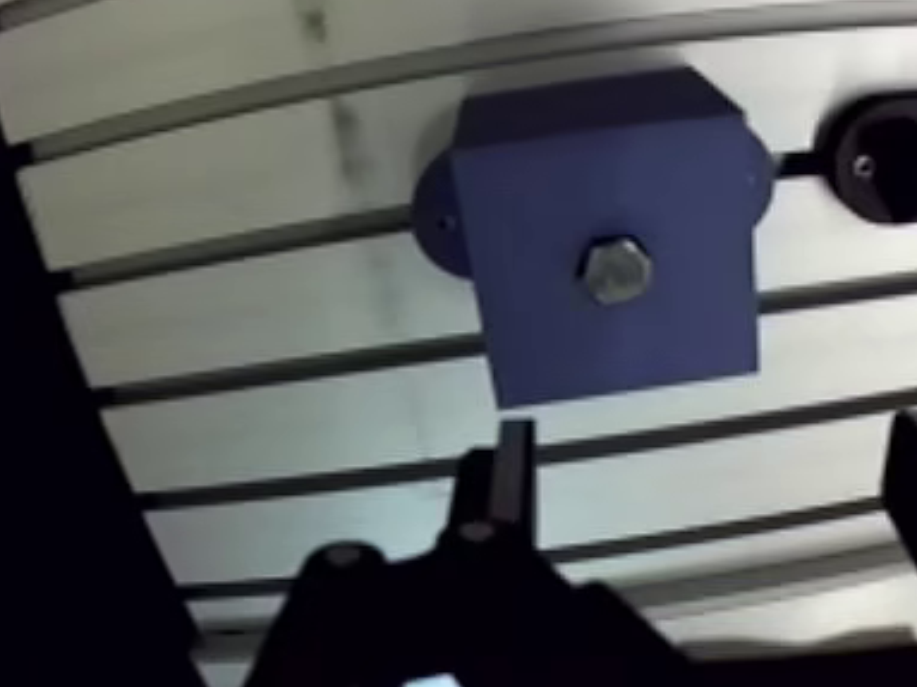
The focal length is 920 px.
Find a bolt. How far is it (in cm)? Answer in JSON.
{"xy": [614, 276], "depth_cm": 23.7}
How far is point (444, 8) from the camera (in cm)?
27.2
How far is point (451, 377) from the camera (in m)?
0.331
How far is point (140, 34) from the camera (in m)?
0.268
